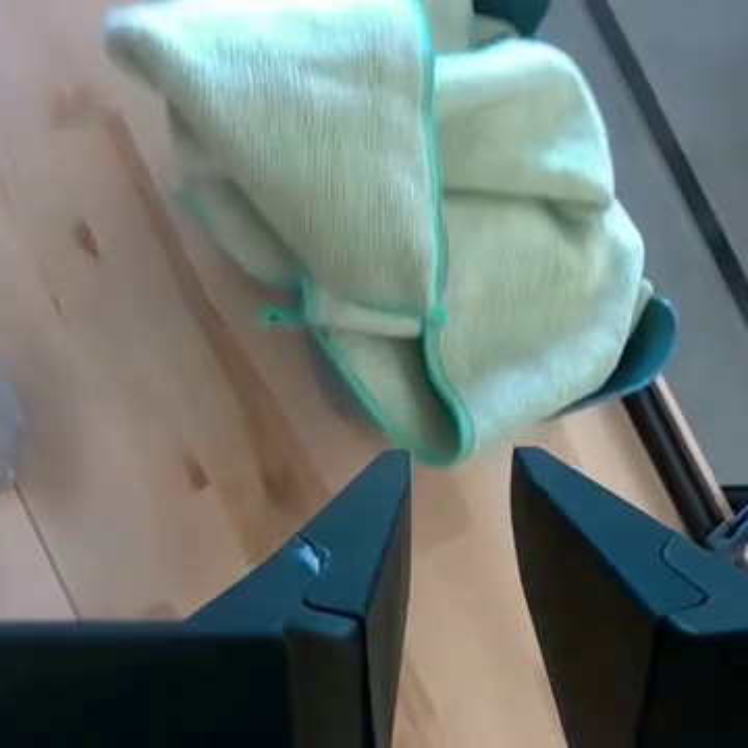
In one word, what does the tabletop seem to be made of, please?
Wood
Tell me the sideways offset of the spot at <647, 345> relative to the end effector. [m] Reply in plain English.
About 0.111 metres to the right, I think.
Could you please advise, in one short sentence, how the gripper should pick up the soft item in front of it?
Pinch a raised fold of the cloth gently between the jaws and lift it slowly.
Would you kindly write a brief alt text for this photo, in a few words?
Gripper approaching a pale green cloth on a table
